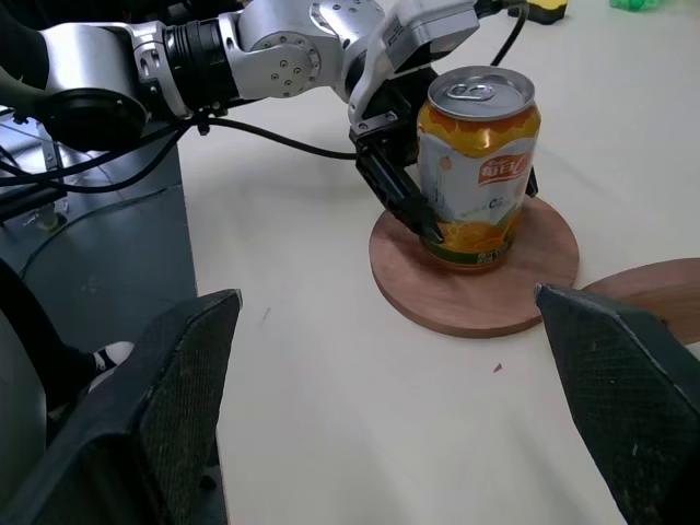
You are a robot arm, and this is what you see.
Who's farther from the camera here, the spot at pixel (363, 82) or the spot at pixel (343, 228)?
Answer: spot at pixel (343, 228)
3.1 centimeters — is the spot at pixel (191, 369) closer than that to the camera? (Y/N)
Answer: N
Distance from the spot at pixel (191, 369) to the spot at pixel (661, 380), in cm?
Answer: 7.3
what is distance between the spot at pixel (371, 272) and the spot at pixel (383, 276)
(Unit: cm)
Answer: 1.8
Let me know the depth of the spot at pixel (383, 276). (Unit: cm)
Answer: 29.6
Between the spot at pixel (545, 317) and the spot at pixel (661, 380), which is further from where the shot was taken?
Answer: spot at pixel (545, 317)
Depth to the spot at pixel (371, 272), please. (Unit: cm)
Answer: 31.2
